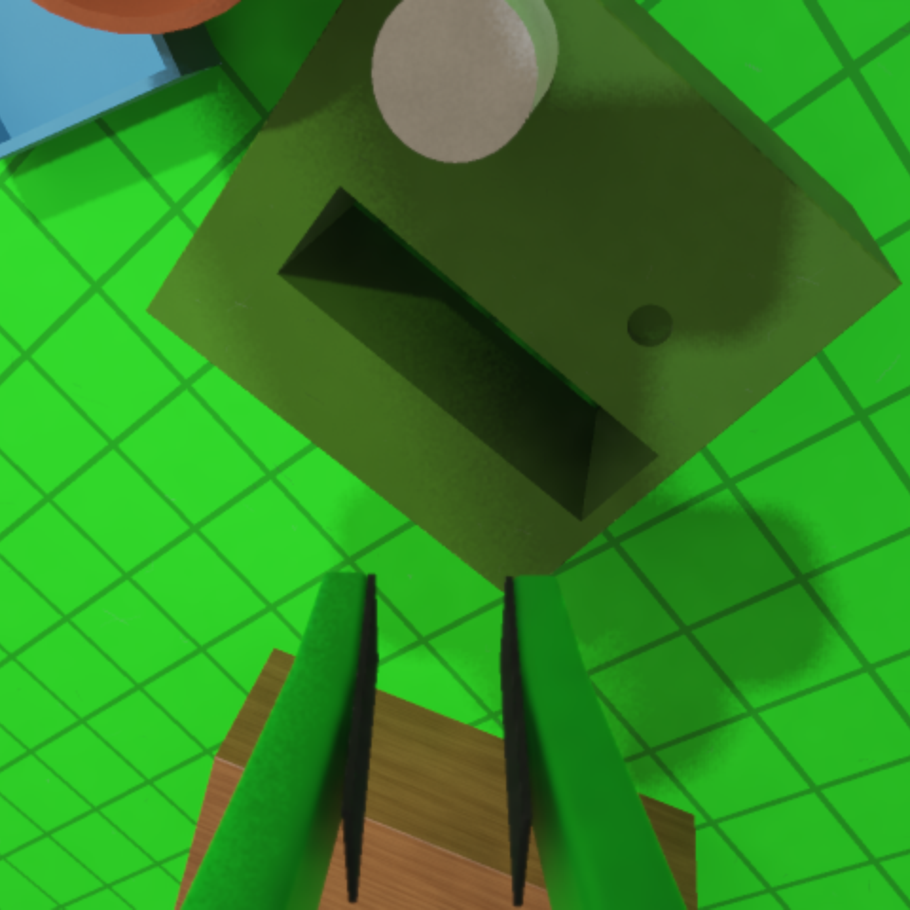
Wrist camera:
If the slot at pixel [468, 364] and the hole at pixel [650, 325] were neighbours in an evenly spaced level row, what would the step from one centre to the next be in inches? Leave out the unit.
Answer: 1.7
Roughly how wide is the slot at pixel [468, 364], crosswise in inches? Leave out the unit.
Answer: 1.1
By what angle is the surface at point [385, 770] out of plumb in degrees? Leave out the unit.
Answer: 0
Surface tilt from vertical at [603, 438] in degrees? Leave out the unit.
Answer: 0
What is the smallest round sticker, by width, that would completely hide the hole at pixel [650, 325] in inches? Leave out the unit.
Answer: 0.4
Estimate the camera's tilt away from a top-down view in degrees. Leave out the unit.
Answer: 32
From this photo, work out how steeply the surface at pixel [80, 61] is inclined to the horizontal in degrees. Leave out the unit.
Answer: 0
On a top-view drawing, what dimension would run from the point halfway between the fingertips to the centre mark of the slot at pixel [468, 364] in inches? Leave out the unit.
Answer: 0.5
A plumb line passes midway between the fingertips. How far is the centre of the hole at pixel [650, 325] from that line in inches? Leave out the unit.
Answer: 1.1
